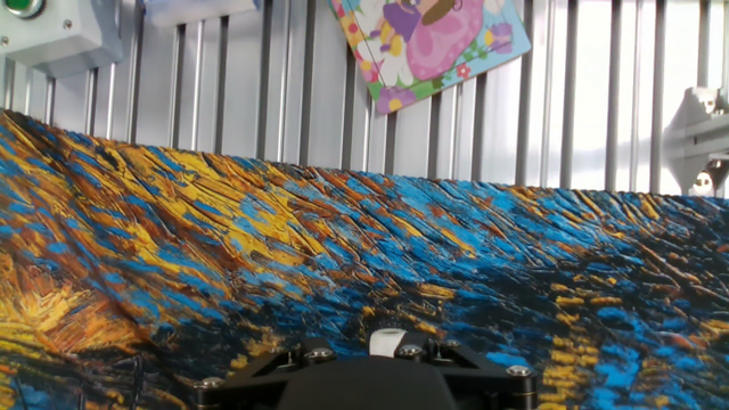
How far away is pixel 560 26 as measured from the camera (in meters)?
0.480

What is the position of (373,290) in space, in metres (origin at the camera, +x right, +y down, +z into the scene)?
(0.004, 0.074, 0.478)

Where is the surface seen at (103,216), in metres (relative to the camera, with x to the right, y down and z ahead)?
(-0.245, 0.005, 0.478)

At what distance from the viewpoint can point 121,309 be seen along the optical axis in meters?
0.472

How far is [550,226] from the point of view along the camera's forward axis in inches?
18.77

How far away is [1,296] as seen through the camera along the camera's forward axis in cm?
47.7

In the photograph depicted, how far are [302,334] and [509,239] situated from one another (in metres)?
0.211

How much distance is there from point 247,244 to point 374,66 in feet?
0.662

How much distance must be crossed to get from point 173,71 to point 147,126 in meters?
0.058

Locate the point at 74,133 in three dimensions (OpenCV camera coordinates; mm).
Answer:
(-277, -73, 487)

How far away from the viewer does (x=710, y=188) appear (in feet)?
1.537

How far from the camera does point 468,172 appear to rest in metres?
0.480

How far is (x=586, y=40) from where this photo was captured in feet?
1.573

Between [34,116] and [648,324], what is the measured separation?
0.605m

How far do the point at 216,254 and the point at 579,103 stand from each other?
1.197ft

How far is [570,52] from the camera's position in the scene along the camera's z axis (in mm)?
480

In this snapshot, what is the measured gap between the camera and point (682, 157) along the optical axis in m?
0.477

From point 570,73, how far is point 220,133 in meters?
0.331
